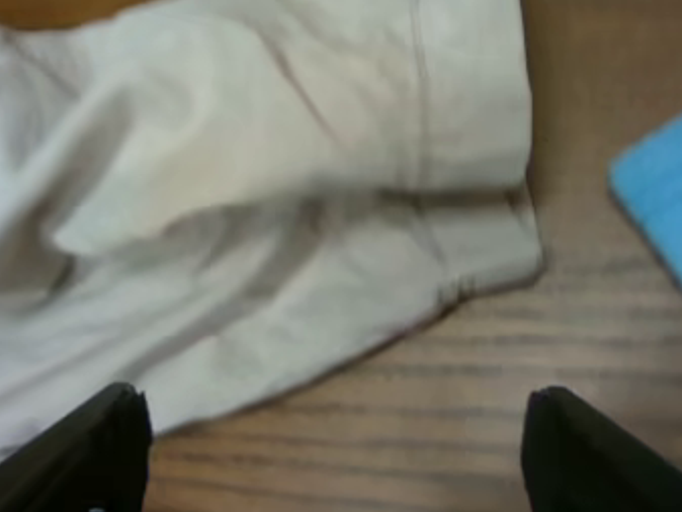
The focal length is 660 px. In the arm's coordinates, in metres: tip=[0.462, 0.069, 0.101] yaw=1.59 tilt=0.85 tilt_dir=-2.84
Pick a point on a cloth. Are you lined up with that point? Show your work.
Cloth: pixel (166, 199)
Going straight down, the gripper lands at: (446, 429)
Gap right in the image ≈ -0.078 m
Gap up in the image ≈ 0.067 m
Image right, in the arm's axes = (cos(yaw), sin(yaw)) = (cos(1.59), sin(1.59)) = (-0.019, 1.000)
Image up, in the arm's axes = (-sin(yaw), cos(yaw)) = (-1.000, -0.019)
Move = gap right · image right + gap up · image up = -0.078 · (-0.019, 1.000) + 0.067 · (-1.000, -0.019) = (-0.066, -0.079) m
Goal = tip + move = (0.462, 0.069) + (-0.066, -0.079) = (0.396, -0.010) m
Distance to move = √((-0.066)² + (-0.079)²) = 0.103 m
Lined up (within 0.02 m)? 0.103 ≥ 0.02, so no
